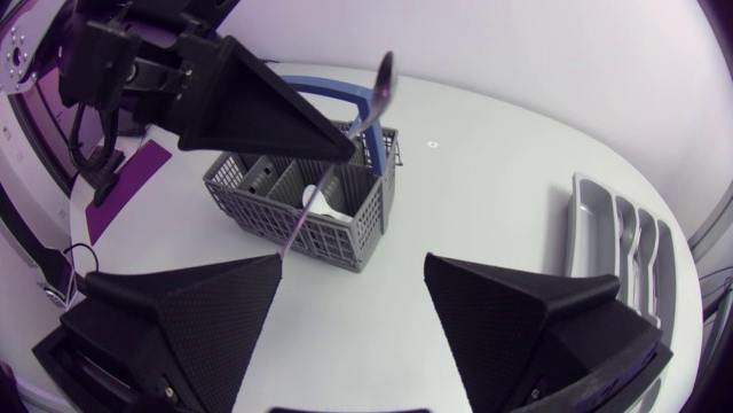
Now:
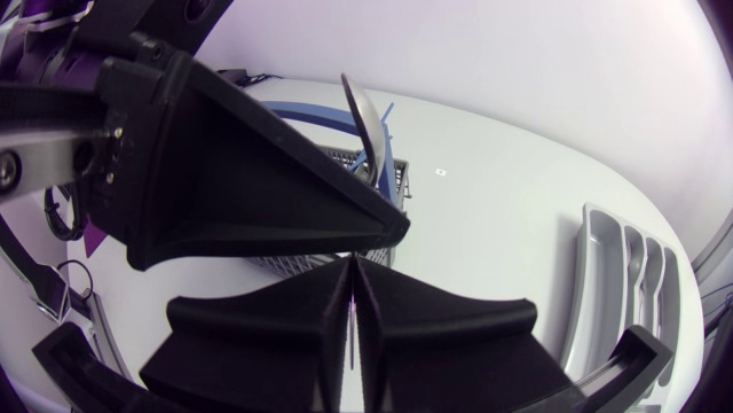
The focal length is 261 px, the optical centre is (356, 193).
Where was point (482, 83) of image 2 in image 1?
[474, 61]
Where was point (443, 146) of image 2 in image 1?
[436, 120]
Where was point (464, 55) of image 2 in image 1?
[455, 34]
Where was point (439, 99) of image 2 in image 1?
[432, 77]
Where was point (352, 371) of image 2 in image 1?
[347, 332]
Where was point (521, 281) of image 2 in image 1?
[512, 247]
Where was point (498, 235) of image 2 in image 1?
[489, 203]
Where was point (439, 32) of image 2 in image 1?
[430, 13]
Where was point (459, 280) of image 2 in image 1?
[451, 245]
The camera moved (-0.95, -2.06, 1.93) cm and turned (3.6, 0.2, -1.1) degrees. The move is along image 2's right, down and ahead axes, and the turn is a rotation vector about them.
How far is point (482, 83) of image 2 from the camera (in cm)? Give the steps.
Same point in image 1: (474, 61)
Lens distortion: too large to triangulate
Estimated depth ≈ 54.6 cm
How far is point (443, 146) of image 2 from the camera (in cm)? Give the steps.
Same point in image 1: (436, 120)
Lens distortion: small
Without the rotation = (436, 120) rotated by (-3.6, -0.2, 1.1) degrees = (435, 139)
Shift in x = 435 − 443 = -8 px, too small to triangulate
Estimated depth ≈ 50.8 cm
